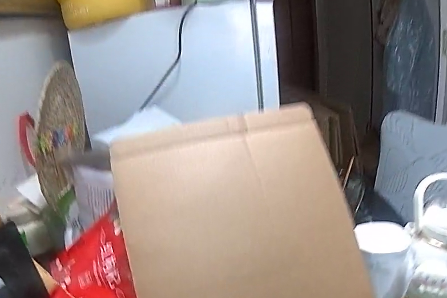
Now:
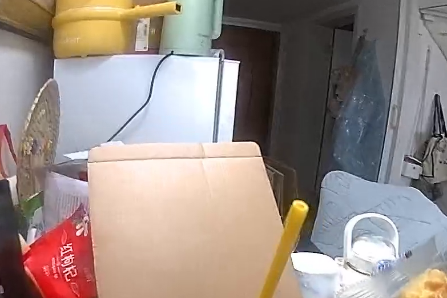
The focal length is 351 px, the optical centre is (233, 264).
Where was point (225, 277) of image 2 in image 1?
[283, 279]
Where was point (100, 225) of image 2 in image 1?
[133, 233]
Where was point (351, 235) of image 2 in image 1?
[422, 200]
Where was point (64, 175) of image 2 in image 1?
[93, 167]
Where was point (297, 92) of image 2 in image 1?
[339, 20]
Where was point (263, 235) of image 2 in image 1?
[323, 219]
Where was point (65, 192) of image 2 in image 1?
[96, 188]
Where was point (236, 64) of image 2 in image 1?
[269, 3]
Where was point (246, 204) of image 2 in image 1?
[301, 185]
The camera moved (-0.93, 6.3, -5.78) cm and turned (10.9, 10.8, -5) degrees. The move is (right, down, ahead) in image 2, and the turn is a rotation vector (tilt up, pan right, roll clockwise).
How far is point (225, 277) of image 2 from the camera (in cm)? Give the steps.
Match in image 1: (283, 279)
Lens distortion: small
Without the rotation = (283, 279) rotated by (-10.9, -10.8, 5) degrees = (212, 348)
Disparity in y = 348 - 277 = 71 px
Pixels from centre = 348 - 264 = 84 px
Depth = (focal length * move down - pixels from centre * move ahead) / disparity = (351 * 6.3 - 84 * (-5.78)) / 71 = (2211.3 - (-485.52)) / 71 = 2696.82 / 71 = 38.0 cm
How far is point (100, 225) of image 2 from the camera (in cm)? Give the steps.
Match in image 1: (133, 233)
Lens distortion: too large to triangulate
Estimated depth ~ 35.4 cm
